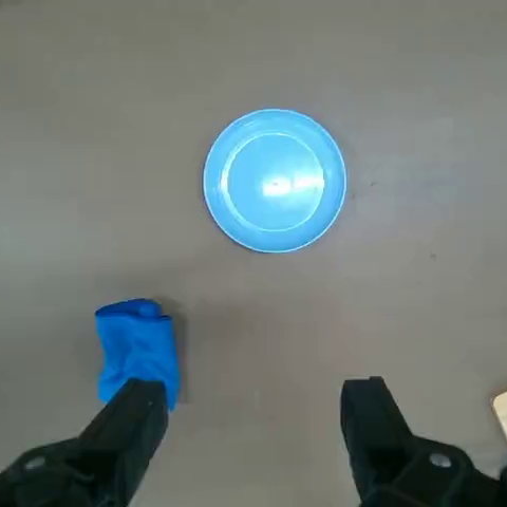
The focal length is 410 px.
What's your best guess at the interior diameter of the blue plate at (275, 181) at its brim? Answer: 18.4 cm.
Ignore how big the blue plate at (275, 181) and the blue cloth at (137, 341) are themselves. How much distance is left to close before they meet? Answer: 14.2 cm.
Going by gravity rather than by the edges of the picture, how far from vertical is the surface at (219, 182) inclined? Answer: 65°.
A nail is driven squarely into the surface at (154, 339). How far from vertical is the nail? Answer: 5°.
